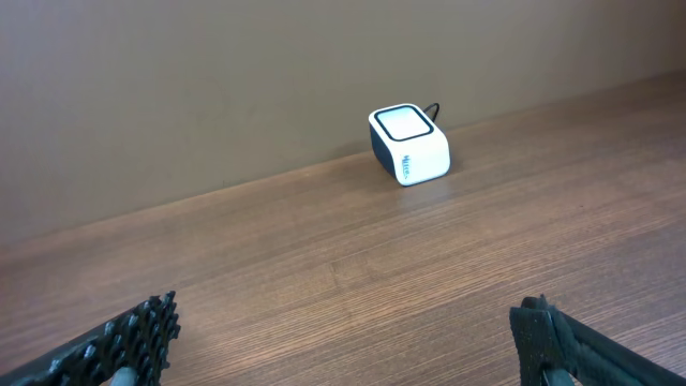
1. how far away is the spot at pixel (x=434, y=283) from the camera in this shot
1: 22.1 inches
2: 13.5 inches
2
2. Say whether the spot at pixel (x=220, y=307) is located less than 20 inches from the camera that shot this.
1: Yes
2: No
1
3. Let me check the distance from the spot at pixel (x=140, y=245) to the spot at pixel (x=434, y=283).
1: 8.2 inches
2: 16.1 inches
2
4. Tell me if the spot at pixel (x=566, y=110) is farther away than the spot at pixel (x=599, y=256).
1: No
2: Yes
2
